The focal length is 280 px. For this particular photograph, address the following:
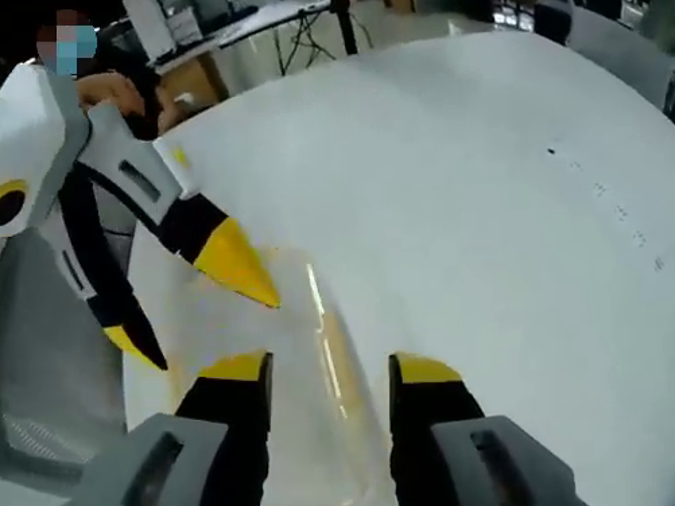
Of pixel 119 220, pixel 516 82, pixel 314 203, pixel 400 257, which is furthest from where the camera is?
pixel 516 82

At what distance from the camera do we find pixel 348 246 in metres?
0.269

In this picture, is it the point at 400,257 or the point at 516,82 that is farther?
the point at 516,82

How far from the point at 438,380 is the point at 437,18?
186.82 inches

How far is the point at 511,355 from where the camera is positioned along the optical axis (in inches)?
7.21

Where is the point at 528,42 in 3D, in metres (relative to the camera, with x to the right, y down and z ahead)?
(0.587, -0.609, 0.529)

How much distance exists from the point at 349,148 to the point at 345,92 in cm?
17.8

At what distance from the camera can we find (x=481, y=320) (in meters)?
0.204

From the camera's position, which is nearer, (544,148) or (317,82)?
(544,148)

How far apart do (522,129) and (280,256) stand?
365 millimetres

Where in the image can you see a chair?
(24,361)

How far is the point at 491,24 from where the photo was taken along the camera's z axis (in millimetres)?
2666

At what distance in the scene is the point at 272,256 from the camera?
0.917ft

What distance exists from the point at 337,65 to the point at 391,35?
2.975m

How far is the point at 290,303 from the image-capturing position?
248 mm

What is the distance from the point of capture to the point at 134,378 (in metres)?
0.229

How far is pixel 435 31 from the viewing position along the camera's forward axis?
8.351 feet

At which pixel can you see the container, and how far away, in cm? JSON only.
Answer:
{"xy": [301, 428], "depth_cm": 18.7}

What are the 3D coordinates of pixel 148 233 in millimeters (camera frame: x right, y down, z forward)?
(-272, -24, 349)
